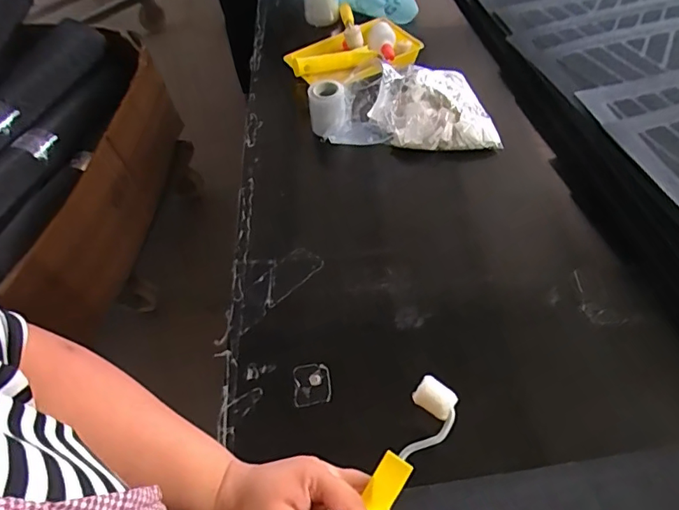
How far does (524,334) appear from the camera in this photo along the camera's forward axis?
0.526 m

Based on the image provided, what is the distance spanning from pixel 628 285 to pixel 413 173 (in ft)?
0.998

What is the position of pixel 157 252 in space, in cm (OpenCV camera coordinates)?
(-63.0, -1.0, 170.0)

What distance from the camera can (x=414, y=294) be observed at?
56.2cm

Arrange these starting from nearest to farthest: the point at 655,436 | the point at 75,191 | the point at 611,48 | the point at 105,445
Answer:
the point at 105,445, the point at 655,436, the point at 611,48, the point at 75,191

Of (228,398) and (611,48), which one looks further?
(611,48)

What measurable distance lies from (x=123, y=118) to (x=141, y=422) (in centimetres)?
101.3

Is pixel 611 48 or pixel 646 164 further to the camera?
pixel 611 48

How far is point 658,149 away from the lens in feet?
1.901

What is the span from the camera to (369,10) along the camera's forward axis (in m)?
0.894

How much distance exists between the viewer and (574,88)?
676 mm

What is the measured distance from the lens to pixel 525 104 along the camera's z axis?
2.455 ft

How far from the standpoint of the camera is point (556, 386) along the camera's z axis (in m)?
0.501

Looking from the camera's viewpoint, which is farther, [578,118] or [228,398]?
[578,118]

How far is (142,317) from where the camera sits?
5.068 ft

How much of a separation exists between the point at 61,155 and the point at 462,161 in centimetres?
98.8

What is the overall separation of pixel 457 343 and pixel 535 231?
181 mm

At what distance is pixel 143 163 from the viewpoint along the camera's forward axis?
49.92 inches

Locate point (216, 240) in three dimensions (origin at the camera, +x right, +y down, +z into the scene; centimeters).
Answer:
(-44.1, -5.4, 176.2)

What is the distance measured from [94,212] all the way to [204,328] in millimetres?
543

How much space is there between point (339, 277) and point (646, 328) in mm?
331

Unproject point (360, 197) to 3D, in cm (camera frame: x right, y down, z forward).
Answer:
(3.0, -8.0, 69.4)

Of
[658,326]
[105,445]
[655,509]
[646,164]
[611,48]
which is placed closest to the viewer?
[105,445]
